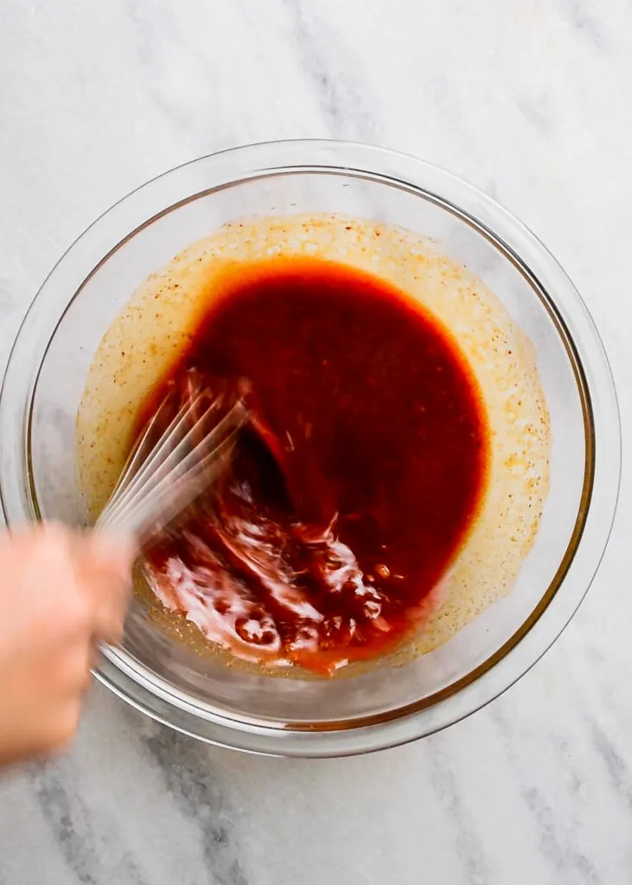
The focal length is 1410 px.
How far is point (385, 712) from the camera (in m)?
0.518
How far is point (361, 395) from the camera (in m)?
0.535
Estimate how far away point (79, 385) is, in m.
0.528
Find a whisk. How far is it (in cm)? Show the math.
Pixel: (174, 461)
Endpoints: (118, 528), (225, 396)
Apparent span = sqrt((225 - 118)**2 + (528 - 396)**2) = 170 px
True span ~ 6.5 cm
Depth = focal length * true span / apparent span = 1410 * 6.5 / 170 = 53.9 cm
